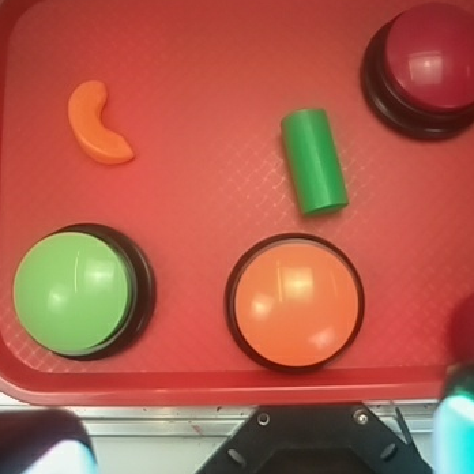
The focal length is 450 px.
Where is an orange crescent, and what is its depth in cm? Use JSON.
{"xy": [98, 125], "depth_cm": 31.2}
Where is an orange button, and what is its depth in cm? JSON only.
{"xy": [293, 298], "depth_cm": 27.0}
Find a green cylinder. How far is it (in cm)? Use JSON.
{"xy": [313, 161], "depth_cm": 29.3}
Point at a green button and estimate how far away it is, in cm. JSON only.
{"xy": [76, 290], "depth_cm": 27.7}
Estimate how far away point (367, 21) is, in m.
0.323
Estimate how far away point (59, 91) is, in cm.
32.1
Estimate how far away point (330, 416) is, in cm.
28.8
